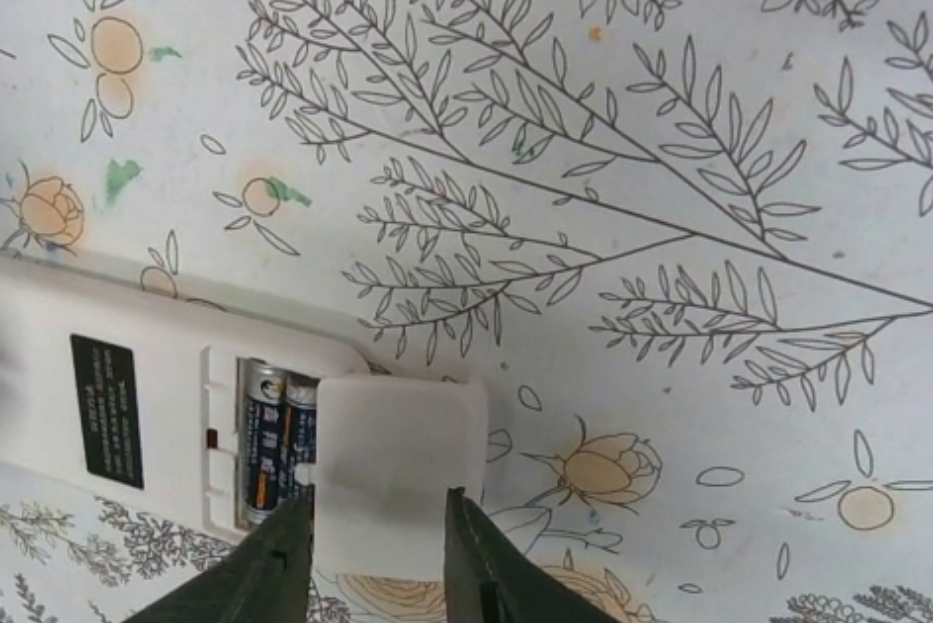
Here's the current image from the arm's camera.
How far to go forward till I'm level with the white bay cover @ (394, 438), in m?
0.016 meters
